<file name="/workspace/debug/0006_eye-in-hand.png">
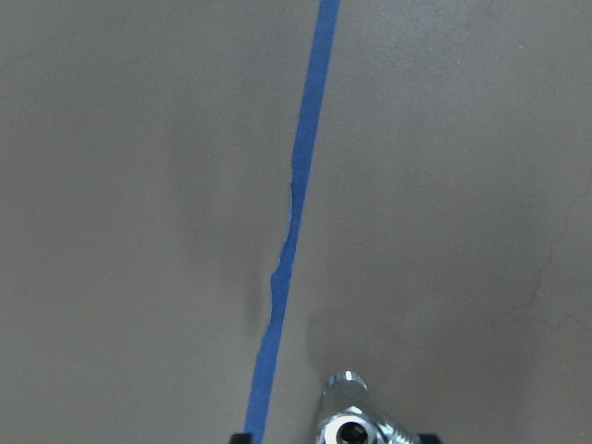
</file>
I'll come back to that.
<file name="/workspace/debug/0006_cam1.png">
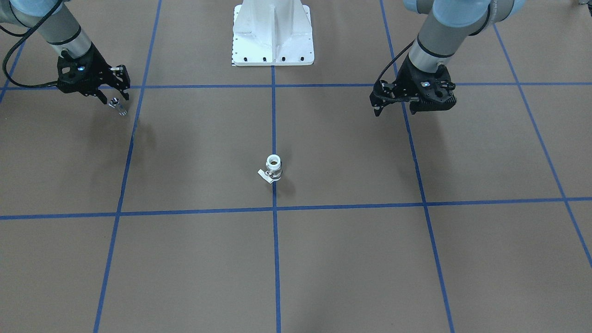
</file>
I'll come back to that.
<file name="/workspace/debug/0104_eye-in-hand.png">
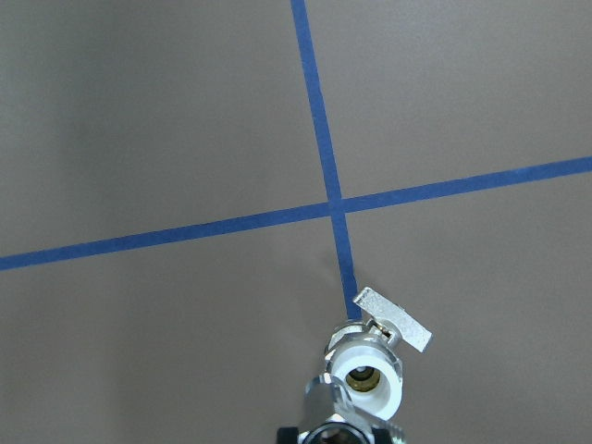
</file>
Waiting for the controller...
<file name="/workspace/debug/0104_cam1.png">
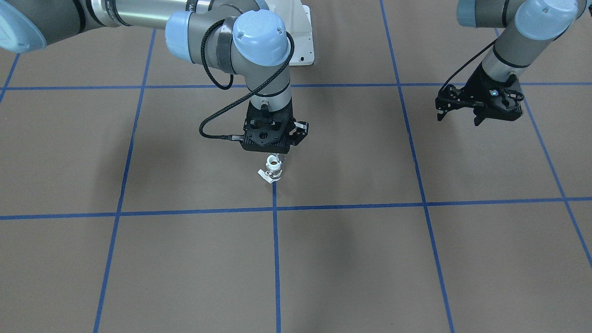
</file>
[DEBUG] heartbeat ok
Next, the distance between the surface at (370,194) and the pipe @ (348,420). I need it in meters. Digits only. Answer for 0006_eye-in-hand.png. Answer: 0.102
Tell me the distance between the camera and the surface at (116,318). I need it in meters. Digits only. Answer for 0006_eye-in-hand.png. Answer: 0.215
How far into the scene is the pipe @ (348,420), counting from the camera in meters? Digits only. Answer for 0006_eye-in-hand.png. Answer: 0.164
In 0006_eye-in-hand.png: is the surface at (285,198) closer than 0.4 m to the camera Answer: Yes
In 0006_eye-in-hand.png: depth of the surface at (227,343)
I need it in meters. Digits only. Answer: 0.210
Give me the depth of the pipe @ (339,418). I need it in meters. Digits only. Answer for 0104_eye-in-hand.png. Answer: 0.147
